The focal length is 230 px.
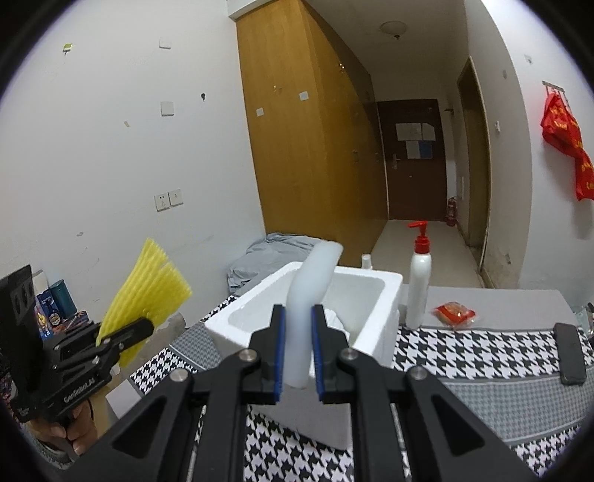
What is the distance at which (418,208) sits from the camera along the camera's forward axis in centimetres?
334.7

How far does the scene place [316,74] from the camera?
1.137 meters

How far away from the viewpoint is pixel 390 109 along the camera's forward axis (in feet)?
9.579

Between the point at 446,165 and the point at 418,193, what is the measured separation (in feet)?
2.252

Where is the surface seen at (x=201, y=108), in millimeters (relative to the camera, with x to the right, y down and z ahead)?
(-599, -898, 1121)

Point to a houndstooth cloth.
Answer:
(483, 356)

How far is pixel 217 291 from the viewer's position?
140.2 cm

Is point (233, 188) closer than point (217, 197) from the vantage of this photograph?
No

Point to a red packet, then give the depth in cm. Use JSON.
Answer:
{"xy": [455, 312], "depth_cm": 35.0}

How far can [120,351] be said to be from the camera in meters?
0.141

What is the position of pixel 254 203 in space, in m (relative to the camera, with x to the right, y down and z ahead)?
(-0.322, -0.369, 1.661)

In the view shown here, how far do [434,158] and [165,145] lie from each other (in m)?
3.569

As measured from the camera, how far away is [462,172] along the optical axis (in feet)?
7.543

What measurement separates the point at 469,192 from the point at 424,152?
4.000 ft

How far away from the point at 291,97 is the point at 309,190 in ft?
2.184

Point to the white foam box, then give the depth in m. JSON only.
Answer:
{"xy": [386, 293], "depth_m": 0.231}

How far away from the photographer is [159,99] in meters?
0.864

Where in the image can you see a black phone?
[570, 352]

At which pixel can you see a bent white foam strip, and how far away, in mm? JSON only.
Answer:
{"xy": [308, 297], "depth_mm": 136}

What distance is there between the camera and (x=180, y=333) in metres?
1.136

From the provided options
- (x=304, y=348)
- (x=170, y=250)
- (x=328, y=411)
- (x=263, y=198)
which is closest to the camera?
(x=304, y=348)

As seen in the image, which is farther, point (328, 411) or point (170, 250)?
point (170, 250)
